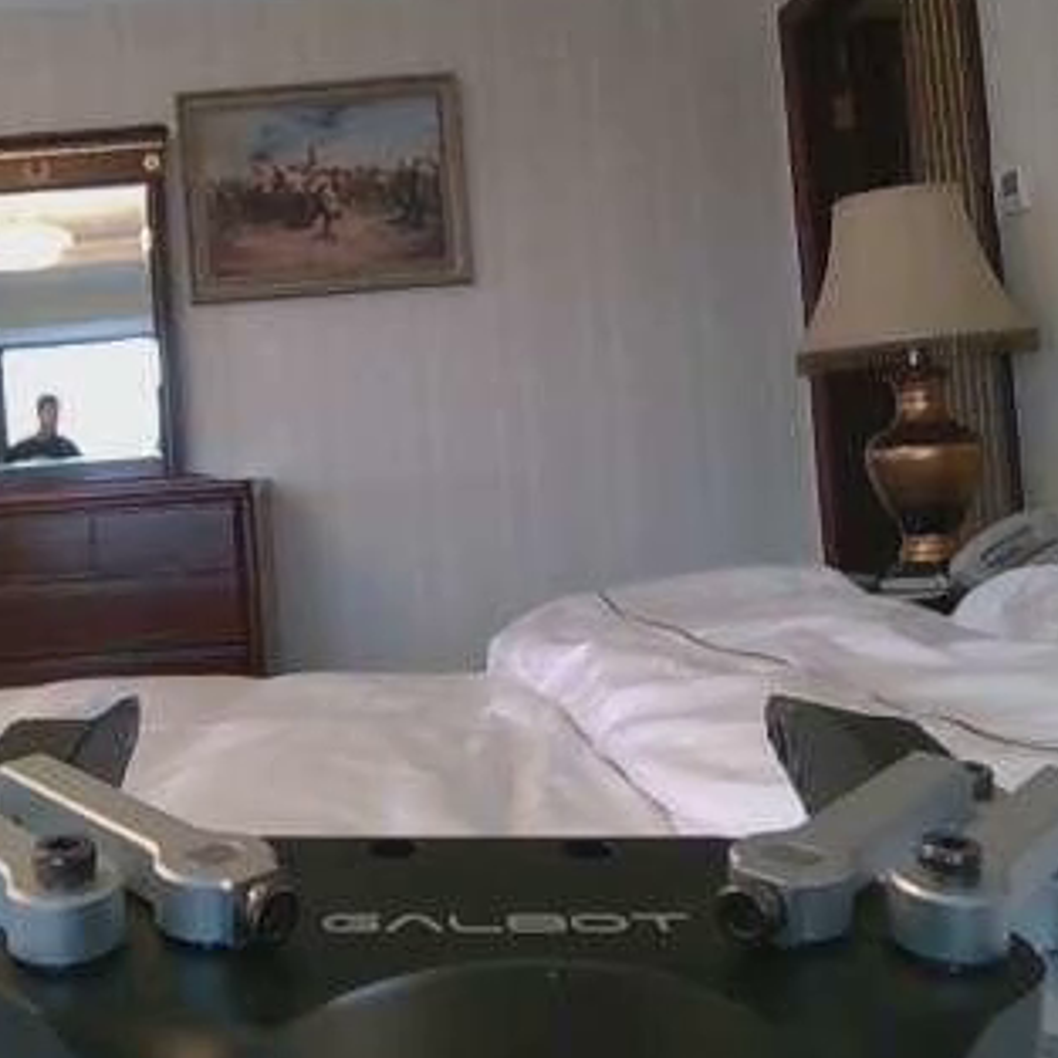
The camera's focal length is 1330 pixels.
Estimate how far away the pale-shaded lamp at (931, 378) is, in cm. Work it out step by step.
Real span ≈ 58.6 cm
Edge pixels: (850, 196), (979, 486)
Span in pixels = √((979 − 850)² + (486 − 196)²) = 317 px
Depth = focal length × real span ÷ span in pixels = 1330 × 58.6 ÷ 317 = 245.9 cm
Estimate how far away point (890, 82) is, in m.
3.49
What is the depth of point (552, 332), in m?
3.75
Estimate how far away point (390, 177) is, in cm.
376.1
